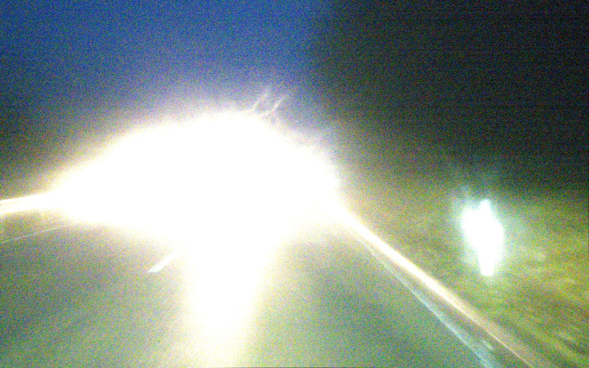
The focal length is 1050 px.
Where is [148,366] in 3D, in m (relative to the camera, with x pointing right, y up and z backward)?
(-1.10, -1.41, -8.01)

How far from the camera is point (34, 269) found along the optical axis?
15.1 m

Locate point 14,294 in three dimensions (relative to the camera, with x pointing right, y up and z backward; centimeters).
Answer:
(-320, -131, -1211)

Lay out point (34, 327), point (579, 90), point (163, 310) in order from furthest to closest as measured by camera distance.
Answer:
point (579, 90), point (163, 310), point (34, 327)

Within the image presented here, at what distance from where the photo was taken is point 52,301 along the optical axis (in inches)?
453

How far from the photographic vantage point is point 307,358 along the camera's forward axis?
831 centimetres

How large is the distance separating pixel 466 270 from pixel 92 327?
17.1 feet

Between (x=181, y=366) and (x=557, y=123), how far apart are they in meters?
16.5

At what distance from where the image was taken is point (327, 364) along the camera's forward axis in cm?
817

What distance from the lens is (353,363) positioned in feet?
26.5

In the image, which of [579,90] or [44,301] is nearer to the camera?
[44,301]

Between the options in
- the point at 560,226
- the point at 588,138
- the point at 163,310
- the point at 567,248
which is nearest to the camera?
the point at 163,310

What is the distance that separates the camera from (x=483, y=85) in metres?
32.5

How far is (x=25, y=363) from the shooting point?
7975 millimetres

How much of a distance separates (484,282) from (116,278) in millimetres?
4734

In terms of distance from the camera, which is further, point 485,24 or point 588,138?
point 485,24

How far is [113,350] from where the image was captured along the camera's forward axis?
8634 mm

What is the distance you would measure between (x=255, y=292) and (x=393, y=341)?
3296 mm

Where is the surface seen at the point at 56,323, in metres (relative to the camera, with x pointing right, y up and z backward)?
(-2.28, -1.38, -10.16)

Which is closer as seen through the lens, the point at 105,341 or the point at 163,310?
the point at 105,341

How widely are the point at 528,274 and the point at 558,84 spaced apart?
13.7 metres

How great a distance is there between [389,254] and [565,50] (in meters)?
7.30

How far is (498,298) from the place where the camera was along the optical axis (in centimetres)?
1073
